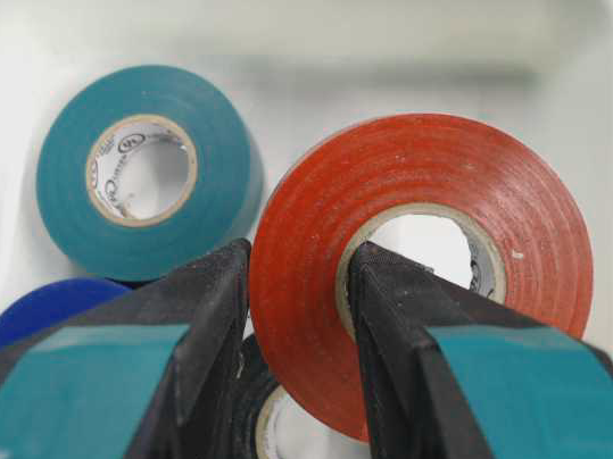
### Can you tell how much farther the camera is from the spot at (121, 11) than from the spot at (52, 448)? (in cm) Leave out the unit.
16.3

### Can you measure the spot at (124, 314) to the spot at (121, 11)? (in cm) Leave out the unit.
15.3

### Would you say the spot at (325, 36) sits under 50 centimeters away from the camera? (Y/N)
Y

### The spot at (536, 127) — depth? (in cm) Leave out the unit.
23.2

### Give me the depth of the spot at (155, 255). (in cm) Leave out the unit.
20.5

